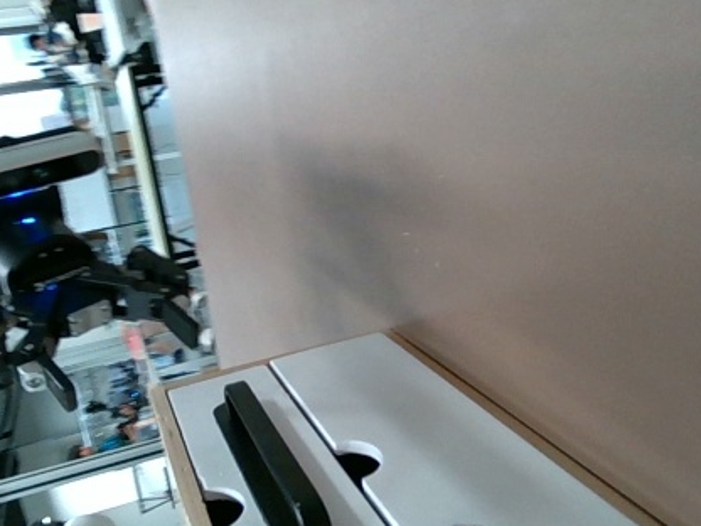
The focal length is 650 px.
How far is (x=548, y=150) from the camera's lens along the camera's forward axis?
1.056 ft

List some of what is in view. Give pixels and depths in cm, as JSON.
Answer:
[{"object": "handle", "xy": [288, 503], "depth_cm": 28.9}]

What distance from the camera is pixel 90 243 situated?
51.5 cm

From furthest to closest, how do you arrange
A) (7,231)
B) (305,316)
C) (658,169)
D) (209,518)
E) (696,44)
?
(305,316), (7,231), (209,518), (658,169), (696,44)

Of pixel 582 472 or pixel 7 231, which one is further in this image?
pixel 7 231

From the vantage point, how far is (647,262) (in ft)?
0.91

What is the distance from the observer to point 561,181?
317 mm

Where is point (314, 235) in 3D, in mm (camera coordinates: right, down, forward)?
(-39, -29, 691)

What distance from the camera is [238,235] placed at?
1.05 meters

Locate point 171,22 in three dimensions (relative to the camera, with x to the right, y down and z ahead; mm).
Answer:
(-332, -442, 1204)

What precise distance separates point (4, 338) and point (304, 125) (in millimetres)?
335

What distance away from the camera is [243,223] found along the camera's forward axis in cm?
99.3

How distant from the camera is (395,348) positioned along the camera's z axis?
50.6 centimetres

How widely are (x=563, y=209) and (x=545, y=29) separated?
8.2 centimetres

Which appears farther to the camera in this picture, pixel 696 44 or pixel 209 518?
pixel 209 518

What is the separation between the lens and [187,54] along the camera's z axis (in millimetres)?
1113

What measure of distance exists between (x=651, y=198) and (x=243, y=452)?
0.25m

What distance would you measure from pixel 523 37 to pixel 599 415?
18.6 centimetres
